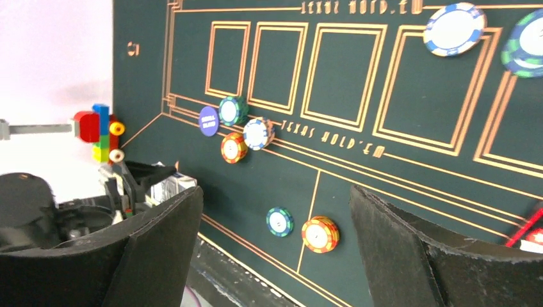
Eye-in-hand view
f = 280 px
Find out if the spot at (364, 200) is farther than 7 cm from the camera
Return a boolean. true
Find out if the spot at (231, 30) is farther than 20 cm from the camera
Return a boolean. true
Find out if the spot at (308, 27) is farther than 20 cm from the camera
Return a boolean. true
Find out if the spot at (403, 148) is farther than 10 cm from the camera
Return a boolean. true
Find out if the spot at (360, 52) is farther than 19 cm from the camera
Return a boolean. true
